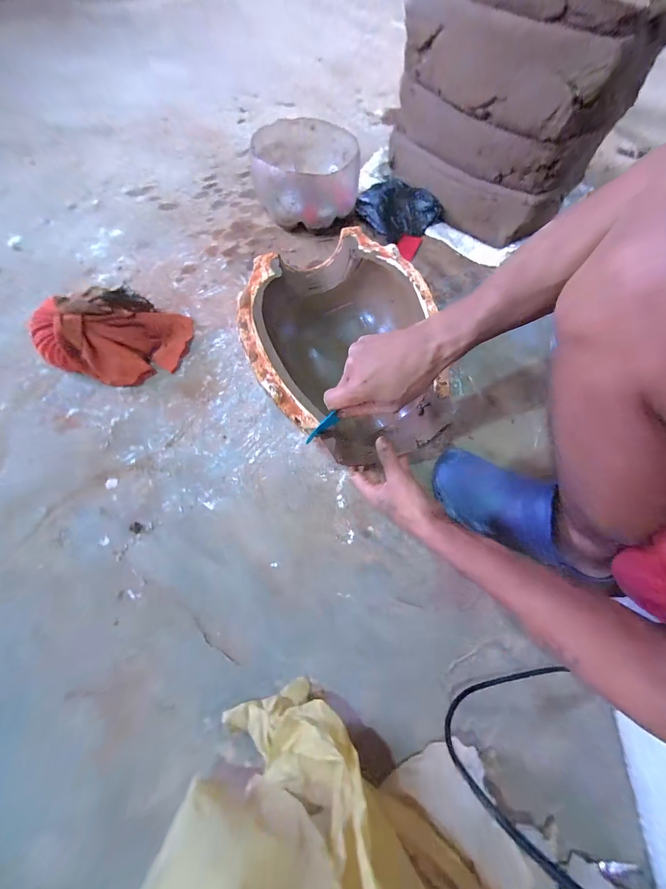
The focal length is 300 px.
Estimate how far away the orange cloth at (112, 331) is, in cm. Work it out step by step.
Edges: (34, 311), (182, 360)
True span ~ 28.0 cm
Span in pixels = sqrt((182 - 34)**2 + (360 - 311)**2) = 156 px
Depth = focal length * true span / span in pixels = 300 * 28.0 / 156 = 53.8 cm
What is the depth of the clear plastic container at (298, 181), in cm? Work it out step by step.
Edges: (309, 117), (309, 230)
True span ~ 26.8 cm
Span in pixels = 230 - 117 = 113 px
Depth = focal length * true span / span in pixels = 300 * 26.8 / 113 = 71.2 cm
